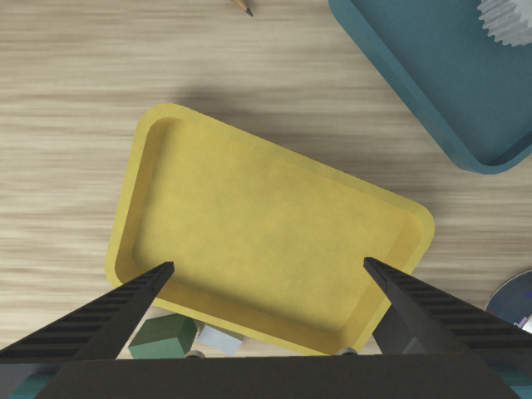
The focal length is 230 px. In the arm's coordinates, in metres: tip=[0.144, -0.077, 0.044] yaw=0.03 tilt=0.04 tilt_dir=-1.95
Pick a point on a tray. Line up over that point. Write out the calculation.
Tray: pixel (258, 233)
Where the gripper would land: (268, 221)
Gap right in the image ~ -0.008 m
Gap up in the image ~ -0.010 m
Image right, in the arm's axes = (cos(yaw), sin(yaw)) = (cos(0.03), sin(0.03)) = (1.000, 0.030)
Image up, in the arm's axes = (-sin(yaw), cos(yaw)) = (-0.030, 1.000)
Move = gap right * image right + gap up * image up = -0.008 * (1.000, 0.030) + (-0.010) * (-0.030, 1.000) = (-0.008, -0.010) m
Target = tip + move = (0.144, -0.077) + (-0.008, -0.010) = (0.136, -0.087) m
Length of the move = sqrt((-0.008)**2 + (-0.010)**2) = 0.013 m
Lined up before moving (within 0.02 m)? 0.013 < 0.02, so yes
